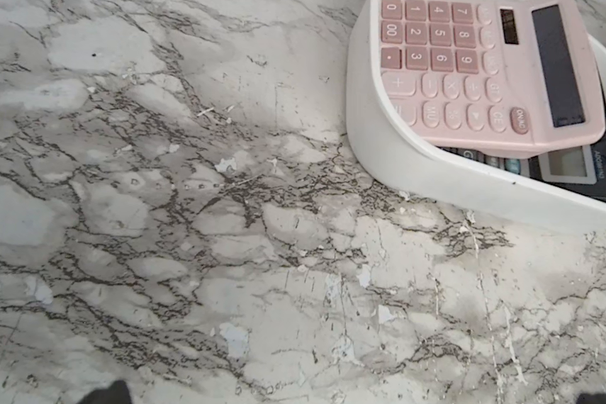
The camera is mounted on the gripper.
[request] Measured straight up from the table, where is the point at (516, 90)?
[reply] 3.3 in
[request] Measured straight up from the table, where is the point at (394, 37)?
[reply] 2.4 in
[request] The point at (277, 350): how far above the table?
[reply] 0.0 in
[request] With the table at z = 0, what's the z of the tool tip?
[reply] 6.0 in
